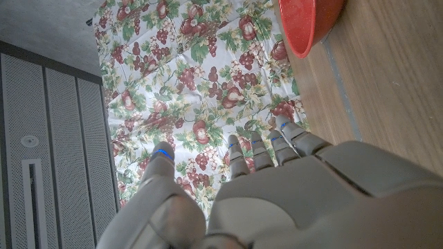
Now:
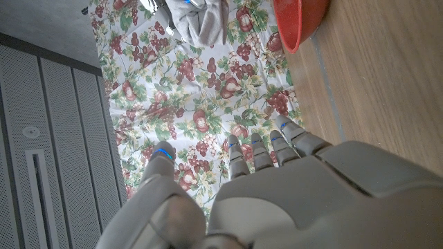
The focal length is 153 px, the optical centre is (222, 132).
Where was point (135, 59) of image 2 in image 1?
[135, 69]
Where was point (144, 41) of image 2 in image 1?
[145, 50]
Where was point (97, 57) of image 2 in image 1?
[99, 66]
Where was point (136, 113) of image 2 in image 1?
[135, 123]
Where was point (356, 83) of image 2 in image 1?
[384, 90]
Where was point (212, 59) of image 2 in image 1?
[213, 68]
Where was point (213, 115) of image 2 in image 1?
[214, 126]
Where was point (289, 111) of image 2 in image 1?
[296, 122]
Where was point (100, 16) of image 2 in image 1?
[104, 26]
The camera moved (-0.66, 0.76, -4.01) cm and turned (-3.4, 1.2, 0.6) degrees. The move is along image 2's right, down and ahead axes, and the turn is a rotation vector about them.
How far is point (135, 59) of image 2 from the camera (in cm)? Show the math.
Match in image 1: (135, 69)
Lens distortion: small, but non-square pixels can throw off triangulation
Depth ≈ 76.0 cm
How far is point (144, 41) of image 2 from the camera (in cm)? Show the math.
Match in image 1: (145, 50)
Lens distortion: small, but non-square pixels can throw off triangulation
Depth ≈ 73.8 cm
